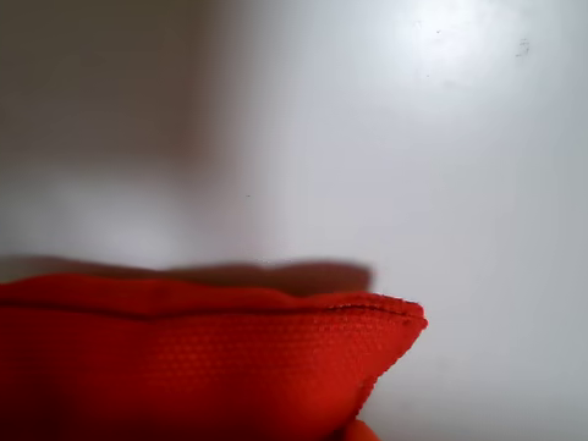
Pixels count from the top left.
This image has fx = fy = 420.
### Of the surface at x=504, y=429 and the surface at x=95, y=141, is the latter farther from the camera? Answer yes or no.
no

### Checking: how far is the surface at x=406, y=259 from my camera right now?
roughly 100 mm

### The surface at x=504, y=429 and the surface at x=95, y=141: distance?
roughly 136 mm

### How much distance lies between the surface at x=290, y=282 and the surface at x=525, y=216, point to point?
roughly 56 mm

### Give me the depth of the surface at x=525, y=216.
roughly 94 mm

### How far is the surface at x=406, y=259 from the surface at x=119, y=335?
roughly 69 mm

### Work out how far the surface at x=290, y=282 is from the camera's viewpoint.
roughly 104 mm

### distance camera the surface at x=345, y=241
roughly 99 mm

